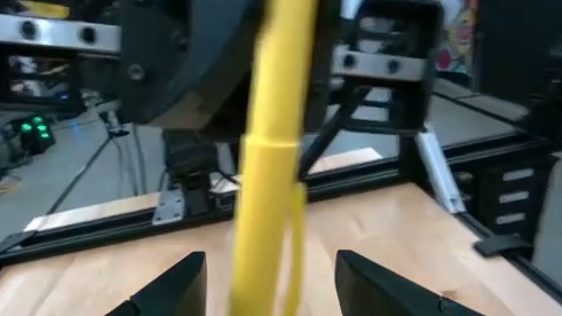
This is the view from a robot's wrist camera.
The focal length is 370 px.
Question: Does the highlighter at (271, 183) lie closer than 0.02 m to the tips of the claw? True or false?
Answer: false

